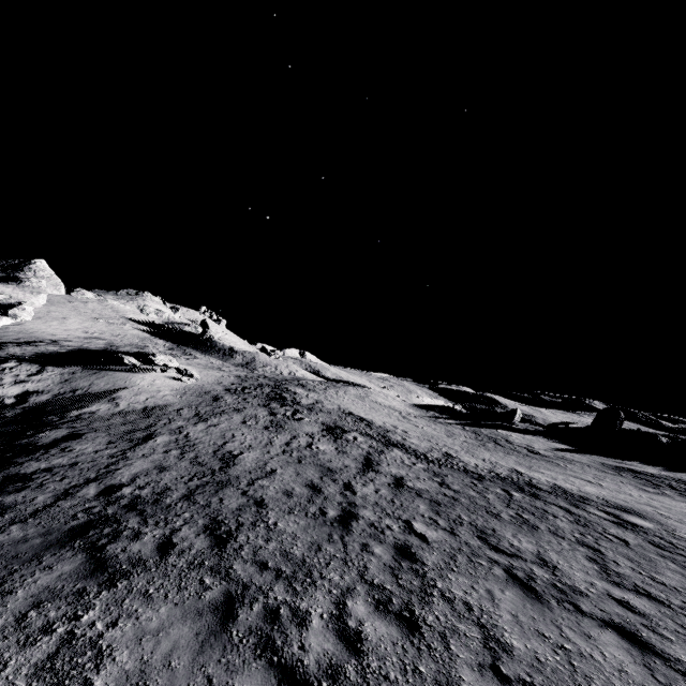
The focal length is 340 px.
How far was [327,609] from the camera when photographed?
561 centimetres

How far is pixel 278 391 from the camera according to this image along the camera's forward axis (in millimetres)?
30828

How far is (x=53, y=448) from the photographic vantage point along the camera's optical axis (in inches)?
487

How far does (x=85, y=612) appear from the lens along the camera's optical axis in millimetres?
4965

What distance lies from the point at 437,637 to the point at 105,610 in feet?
16.4

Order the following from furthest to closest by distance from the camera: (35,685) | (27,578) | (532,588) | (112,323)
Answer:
(112,323) > (532,588) > (27,578) > (35,685)

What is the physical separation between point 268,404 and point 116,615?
20169 mm

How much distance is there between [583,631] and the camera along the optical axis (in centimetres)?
584

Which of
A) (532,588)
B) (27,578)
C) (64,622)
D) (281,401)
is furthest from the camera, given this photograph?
(281,401)

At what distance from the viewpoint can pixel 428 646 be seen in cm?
507

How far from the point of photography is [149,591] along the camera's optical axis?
5.57 m

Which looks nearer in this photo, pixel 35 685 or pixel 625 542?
pixel 35 685

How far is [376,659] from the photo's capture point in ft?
15.5

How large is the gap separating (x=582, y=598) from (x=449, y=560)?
8.36ft

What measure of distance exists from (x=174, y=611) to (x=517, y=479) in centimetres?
1637

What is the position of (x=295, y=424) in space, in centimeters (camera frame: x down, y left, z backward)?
(492, 286, -2058)

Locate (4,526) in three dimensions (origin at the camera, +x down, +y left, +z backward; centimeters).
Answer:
(381, 701, -711)

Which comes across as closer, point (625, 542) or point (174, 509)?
point (174, 509)

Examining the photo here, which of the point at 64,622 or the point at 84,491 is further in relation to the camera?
the point at 84,491

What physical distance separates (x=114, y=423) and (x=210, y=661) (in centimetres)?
1513

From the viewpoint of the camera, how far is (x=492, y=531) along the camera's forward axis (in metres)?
9.65

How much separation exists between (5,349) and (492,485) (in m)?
33.1

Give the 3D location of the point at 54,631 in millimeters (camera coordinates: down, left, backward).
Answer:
(3849, 3849, -4570)
